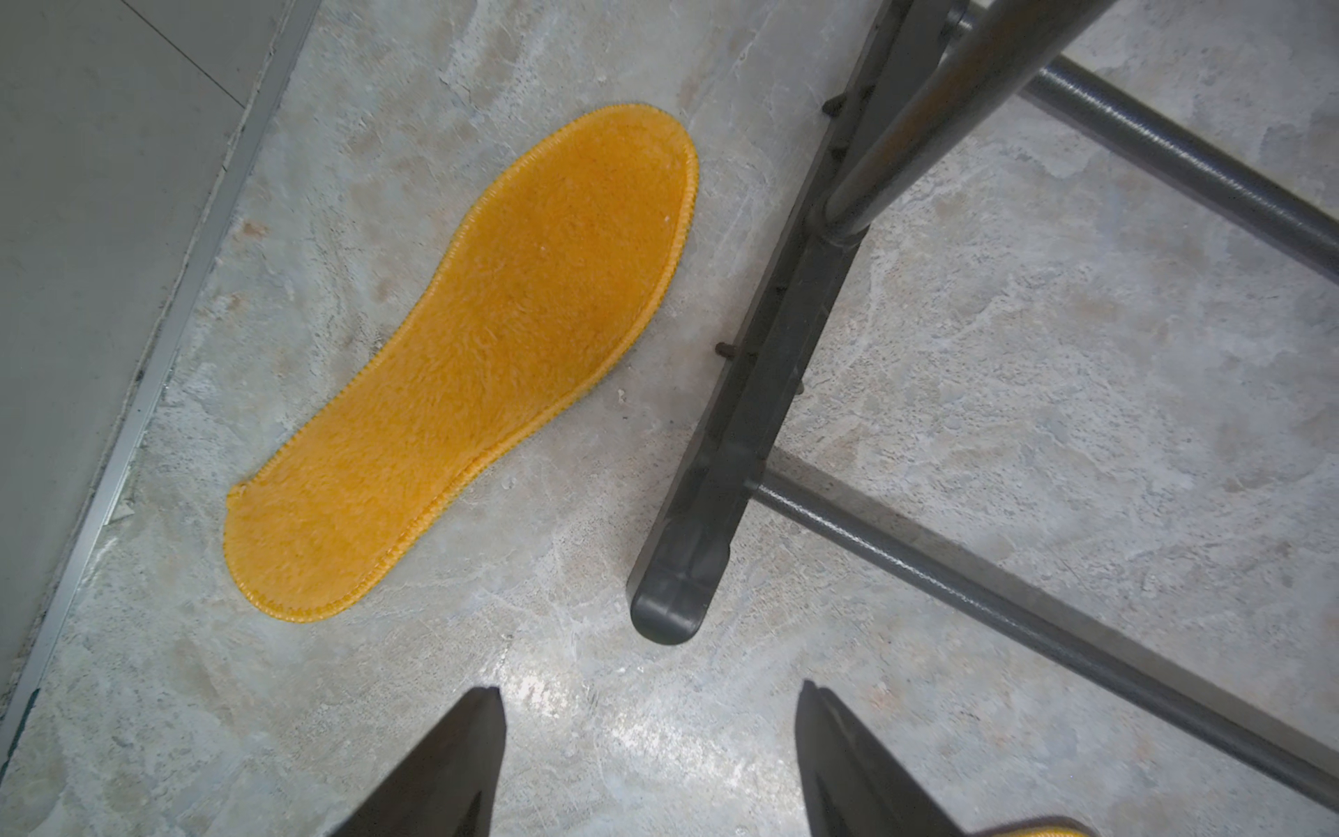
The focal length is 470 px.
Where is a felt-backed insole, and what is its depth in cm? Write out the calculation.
Pixel: (541, 298)
Endpoints: (266, 611), (680, 124)
Apparent size = sqrt((680 - 266)**2 + (611 - 124)**2) = 639 px
True size ~ 23.8 cm
Depth = focal length * true size / apparent size = 470 * 23.8 / 639 = 17.5 cm
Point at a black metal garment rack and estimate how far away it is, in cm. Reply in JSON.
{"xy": [918, 97], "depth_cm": 11.4}
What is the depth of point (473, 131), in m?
0.19
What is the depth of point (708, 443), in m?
0.17
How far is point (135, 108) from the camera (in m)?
0.18
